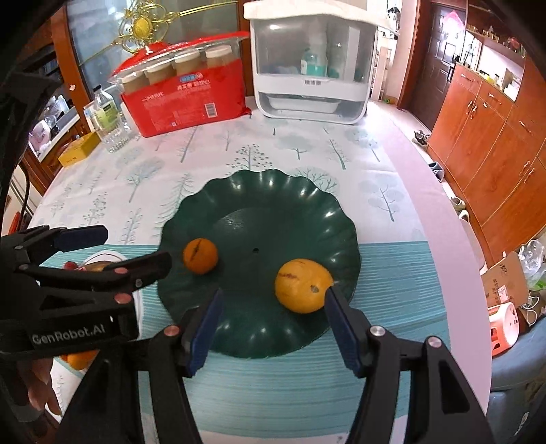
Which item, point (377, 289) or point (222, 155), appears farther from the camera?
point (222, 155)

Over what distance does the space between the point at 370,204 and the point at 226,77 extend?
1.242 ft

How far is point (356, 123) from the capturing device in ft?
1.392

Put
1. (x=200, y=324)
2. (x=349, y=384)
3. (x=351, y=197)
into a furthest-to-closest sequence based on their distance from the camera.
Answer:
(x=351, y=197) → (x=349, y=384) → (x=200, y=324)

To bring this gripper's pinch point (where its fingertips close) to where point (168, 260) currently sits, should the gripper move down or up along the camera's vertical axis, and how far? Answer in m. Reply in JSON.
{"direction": "up", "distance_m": 0.019}

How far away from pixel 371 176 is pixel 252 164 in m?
0.206

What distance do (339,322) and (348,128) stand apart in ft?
1.474

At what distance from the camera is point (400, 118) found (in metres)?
1.959

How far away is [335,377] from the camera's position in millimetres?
172

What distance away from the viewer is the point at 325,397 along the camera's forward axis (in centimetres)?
16.1

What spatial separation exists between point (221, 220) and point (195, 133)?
28.3 cm

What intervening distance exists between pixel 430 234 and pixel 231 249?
295mm

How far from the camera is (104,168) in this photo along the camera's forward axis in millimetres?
382

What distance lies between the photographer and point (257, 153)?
1.173ft

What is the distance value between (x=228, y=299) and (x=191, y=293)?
43mm

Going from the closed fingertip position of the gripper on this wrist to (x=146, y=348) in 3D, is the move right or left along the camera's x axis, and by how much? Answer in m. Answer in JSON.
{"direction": "left", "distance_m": 0.052}

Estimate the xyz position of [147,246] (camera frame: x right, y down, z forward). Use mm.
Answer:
(-182, 16, 261)

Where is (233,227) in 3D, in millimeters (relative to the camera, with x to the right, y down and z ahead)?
(-51, -9, 261)

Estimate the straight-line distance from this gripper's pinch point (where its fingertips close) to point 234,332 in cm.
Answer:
9.4

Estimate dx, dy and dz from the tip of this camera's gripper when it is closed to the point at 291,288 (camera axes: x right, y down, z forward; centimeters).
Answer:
(1.5, 1.0, 4.8)

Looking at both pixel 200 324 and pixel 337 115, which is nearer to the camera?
pixel 200 324

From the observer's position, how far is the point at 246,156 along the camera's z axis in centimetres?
35.3

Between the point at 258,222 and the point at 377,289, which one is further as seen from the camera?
the point at 258,222

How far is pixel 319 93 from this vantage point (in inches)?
13.49

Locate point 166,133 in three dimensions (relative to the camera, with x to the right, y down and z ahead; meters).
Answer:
(-0.273, -0.257, 0.431)

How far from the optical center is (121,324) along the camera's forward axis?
0.200 feet

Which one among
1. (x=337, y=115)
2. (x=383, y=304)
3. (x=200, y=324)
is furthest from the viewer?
(x=337, y=115)
